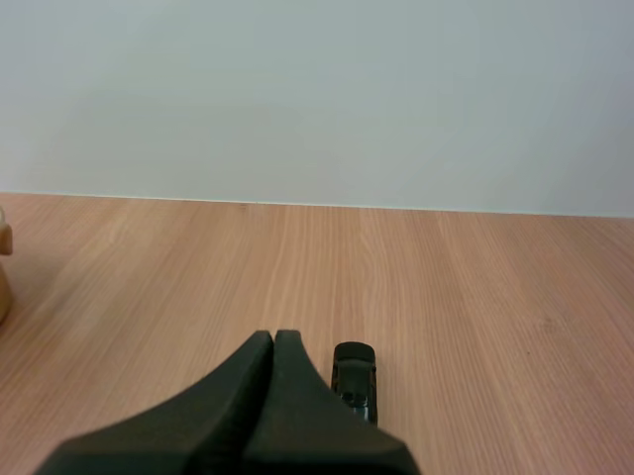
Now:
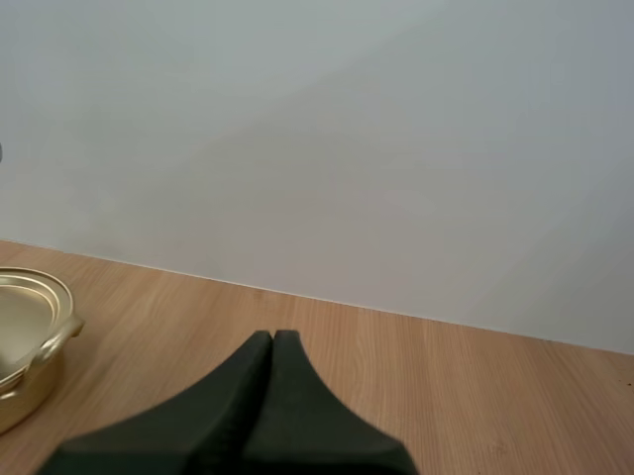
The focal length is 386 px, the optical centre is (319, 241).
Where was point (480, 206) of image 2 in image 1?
[492, 49]
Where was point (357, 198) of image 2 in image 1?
[340, 63]
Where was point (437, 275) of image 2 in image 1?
[447, 152]
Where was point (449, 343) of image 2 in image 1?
[469, 231]
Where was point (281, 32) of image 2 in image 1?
out of view
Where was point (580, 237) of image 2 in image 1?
[618, 72]
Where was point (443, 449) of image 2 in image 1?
[481, 334]
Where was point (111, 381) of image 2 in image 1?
[71, 309]
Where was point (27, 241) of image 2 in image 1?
out of view
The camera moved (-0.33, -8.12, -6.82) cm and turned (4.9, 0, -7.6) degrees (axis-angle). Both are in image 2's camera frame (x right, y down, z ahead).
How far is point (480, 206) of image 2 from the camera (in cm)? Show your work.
In image 1: (492, 49)
Lens distortion: small
Corrected for the turn = (492, 49) rotated by (-4.9, 0, 7.6) degrees = (507, 112)
Disparity in y = 112 − 206 = -94 px
Pixels from centre = 112 − 241 = -129 px
Depth = (focal length × move down − pixels from centre × move ahead) / disparity = (386 × (-8.12) − (-129) × (-6.82)) / (-94) = (-3134.32 − 879.78) / (-94) = -4014.1 / (-94) = 42.7 cm
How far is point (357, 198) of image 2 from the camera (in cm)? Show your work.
In image 1: (340, 63)
Lens distortion: small
Corrected for the turn = (340, 63) rotated by (-4.9, 0, 7.6) degrees = (360, 106)
Disparity in y = 106 − 198 = -92 px
Pixels from centre = 106 − 241 = -135 px
Depth = (focal length × move down − pixels from centre × move ahead) / disparity = (386 × (-8.12) − (-135) × (-6.82)) / (-92) = (-3134.32 − 920.7) / (-92) = -4055.02 / (-92) = 44.1 cm
